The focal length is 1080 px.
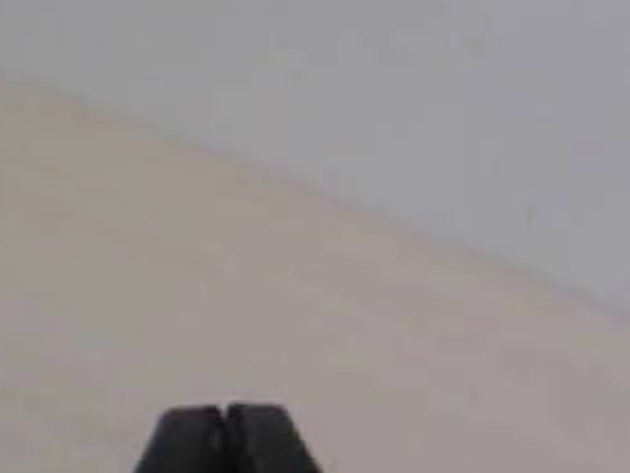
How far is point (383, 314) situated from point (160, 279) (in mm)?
134

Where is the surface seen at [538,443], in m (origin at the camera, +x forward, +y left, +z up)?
(0.564, -0.111, -0.103)

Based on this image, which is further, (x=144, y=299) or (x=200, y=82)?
(x=200, y=82)

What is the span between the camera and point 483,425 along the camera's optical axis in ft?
1.815

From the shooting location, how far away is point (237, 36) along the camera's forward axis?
0.622 m

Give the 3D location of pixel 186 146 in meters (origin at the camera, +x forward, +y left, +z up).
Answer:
(0.670, 0.080, 0.056)

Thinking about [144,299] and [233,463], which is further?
[144,299]

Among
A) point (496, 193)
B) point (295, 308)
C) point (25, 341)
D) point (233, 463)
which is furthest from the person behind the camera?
point (496, 193)

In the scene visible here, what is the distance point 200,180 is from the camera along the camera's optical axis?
64.8cm

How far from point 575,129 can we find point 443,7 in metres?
0.110

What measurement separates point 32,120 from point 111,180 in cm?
6.5

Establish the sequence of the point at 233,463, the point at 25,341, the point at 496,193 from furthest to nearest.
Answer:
the point at 496,193 → the point at 25,341 → the point at 233,463

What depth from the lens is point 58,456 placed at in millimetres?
406

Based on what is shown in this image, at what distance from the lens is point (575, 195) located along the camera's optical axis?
0.675 meters

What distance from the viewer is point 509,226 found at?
2.260ft

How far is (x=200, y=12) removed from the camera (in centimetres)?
61.4

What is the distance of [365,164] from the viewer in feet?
2.188

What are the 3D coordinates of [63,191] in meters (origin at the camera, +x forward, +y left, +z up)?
(0.570, 0.134, 0.024)

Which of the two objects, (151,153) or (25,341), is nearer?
(25,341)

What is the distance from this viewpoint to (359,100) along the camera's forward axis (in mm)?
643

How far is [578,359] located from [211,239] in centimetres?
23.1

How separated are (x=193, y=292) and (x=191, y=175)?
0.416 ft

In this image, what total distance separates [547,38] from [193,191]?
21.8cm
